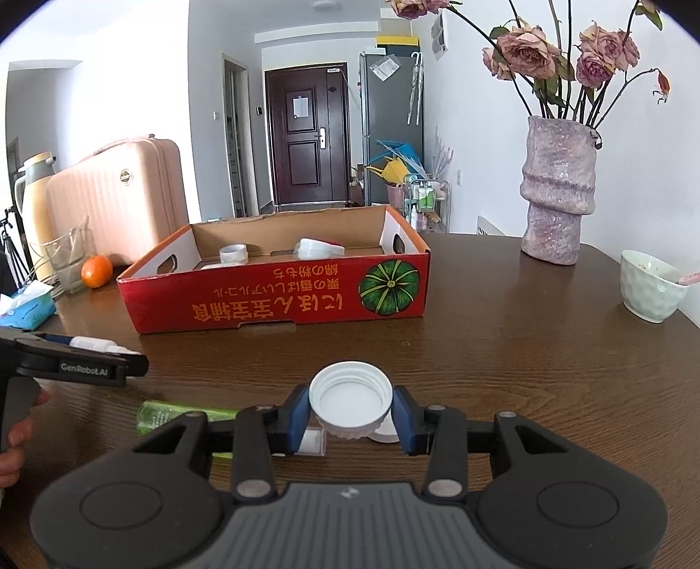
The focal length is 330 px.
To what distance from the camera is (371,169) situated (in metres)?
2.629

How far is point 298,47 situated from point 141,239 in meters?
4.650

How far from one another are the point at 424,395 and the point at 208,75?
344.7cm

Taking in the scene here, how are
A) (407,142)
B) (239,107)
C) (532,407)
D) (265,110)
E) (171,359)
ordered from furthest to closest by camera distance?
(265,110)
(239,107)
(407,142)
(171,359)
(532,407)

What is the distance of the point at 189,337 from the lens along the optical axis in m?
0.314

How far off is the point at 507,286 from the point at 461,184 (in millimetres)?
1508

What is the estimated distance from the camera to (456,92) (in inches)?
58.86

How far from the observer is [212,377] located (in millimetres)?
259

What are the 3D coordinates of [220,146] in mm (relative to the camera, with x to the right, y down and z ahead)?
(-1354, -1749, 2846)

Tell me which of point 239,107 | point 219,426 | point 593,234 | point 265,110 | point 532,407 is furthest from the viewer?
point 265,110

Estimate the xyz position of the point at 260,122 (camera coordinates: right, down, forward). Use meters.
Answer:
(-1.261, -2.673, 3.809)

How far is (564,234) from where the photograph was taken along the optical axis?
43.7 centimetres

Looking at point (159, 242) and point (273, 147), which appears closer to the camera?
point (159, 242)

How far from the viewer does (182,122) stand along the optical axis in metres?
2.129

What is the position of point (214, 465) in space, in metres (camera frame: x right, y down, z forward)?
(-0.086, 0.094, 0.178)

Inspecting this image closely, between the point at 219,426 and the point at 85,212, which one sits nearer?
the point at 219,426

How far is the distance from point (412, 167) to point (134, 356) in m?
2.423

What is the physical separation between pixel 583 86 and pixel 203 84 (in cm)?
316.5

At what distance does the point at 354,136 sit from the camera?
13.527 ft

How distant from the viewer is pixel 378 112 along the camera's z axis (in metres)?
2.528

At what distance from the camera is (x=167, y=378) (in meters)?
0.257

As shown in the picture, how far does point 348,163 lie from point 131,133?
3000 millimetres

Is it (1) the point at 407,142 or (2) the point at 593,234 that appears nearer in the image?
(2) the point at 593,234
